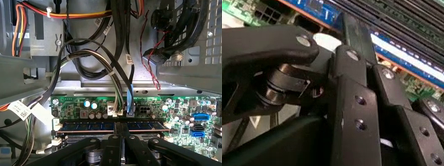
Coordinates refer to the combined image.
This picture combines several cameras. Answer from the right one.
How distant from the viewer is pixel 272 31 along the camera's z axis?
0.106 meters

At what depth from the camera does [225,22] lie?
196 millimetres

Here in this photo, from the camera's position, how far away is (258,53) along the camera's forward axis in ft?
0.302

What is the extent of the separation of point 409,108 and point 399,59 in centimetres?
6.9

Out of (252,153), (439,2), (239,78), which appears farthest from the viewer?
(439,2)

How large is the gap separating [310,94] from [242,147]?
0.044m

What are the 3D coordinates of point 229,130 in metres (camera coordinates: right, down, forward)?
(-0.073, 0.033, 0.242)

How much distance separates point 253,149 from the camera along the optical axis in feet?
0.238

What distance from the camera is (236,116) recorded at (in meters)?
0.099

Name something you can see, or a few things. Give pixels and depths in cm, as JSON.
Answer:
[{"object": "ram", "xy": [320, 3], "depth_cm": 16.8}]

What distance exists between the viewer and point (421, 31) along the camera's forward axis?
0.608 feet

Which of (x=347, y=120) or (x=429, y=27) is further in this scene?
(x=429, y=27)

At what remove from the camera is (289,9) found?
0.572ft

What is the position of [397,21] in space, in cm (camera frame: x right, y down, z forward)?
(3.5, -3.4, 17.8)

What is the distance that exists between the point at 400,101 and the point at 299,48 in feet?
0.129

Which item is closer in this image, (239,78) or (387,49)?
(239,78)

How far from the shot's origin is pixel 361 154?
75mm
